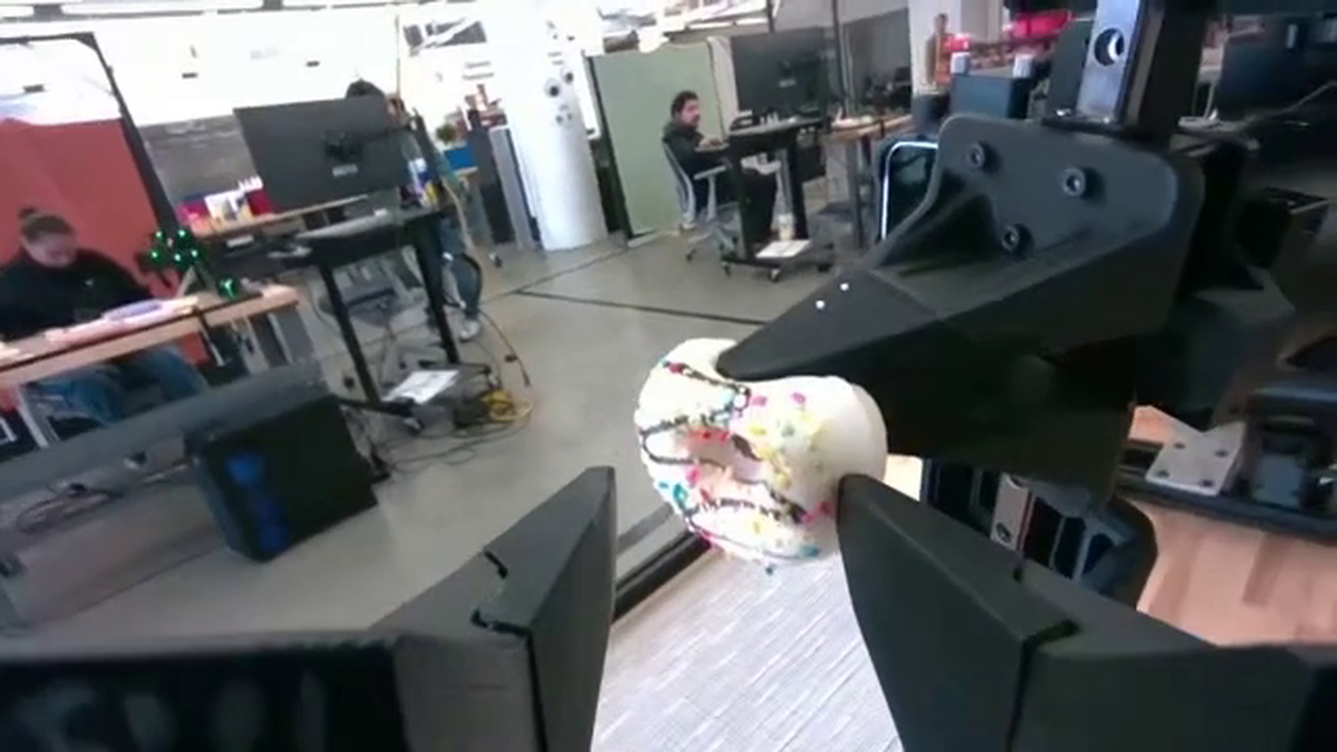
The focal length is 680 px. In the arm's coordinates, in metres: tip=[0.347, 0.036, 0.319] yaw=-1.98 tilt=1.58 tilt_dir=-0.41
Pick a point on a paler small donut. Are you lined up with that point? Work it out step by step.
Paler small donut: at (755, 445)
Spot straight below the gripper: (737, 505)
Gap right in the image: about 0.004 m
Gap up in the image: about 0.004 m
Image right, in the arm's axes = (cos(yaw), sin(yaw)) = (cos(-1.98), sin(-1.98)) = (-0.398, -0.917)
Image up, in the arm's axes = (-sin(yaw), cos(yaw)) = (0.917, -0.398)
Move = gap right * image right + gap up * image up = 0.004 * (-0.398, -0.917) + 0.004 * (0.917, -0.398) = (0.002, -0.005) m
New position = tip + move = (0.347, 0.036) + (0.002, -0.005) = (0.349, 0.031) m
Length of the move = sqrt(0.002^2 + (-0.005)^2) = 0.005 m
Lined up (within 0.02 m)? 0.005 < 0.02, so yes
